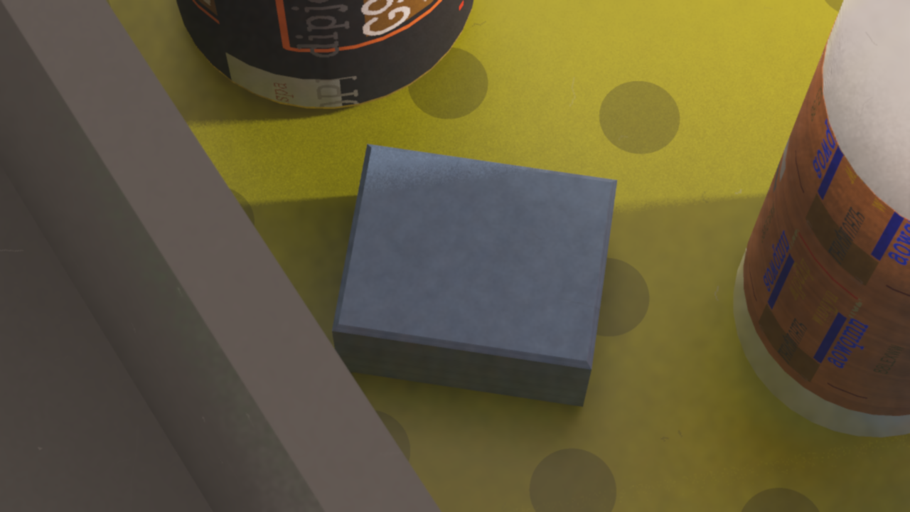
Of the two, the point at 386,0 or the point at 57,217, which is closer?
the point at 57,217

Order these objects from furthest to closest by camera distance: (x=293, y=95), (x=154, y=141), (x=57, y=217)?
(x=293, y=95) > (x=57, y=217) > (x=154, y=141)

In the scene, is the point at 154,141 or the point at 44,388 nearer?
the point at 154,141

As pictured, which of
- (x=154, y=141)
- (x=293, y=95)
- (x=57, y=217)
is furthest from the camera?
(x=293, y=95)

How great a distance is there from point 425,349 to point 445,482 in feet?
0.10

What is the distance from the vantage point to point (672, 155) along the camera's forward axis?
16.44 inches

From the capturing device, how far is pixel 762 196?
1.359ft

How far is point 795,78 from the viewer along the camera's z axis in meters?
0.42

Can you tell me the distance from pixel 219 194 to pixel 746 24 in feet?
0.89

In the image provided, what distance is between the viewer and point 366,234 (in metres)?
0.38

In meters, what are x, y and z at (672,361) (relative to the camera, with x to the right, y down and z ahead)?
(0.044, 0.022, 0.401)

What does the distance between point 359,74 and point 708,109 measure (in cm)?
7.7

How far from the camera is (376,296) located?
377 millimetres

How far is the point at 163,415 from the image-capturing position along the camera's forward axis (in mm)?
353

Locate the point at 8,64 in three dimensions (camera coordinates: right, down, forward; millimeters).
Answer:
(-50, -21, 219)

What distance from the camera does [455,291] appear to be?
0.38 meters

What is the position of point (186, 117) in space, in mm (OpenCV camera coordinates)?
(-57, -30, 420)

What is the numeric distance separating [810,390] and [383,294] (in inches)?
3.35

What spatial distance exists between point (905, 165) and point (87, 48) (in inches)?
5.88

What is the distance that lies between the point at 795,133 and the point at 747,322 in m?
0.07

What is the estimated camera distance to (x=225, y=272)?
0.17m

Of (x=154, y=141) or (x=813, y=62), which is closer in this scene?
(x=154, y=141)

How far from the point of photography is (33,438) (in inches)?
15.38
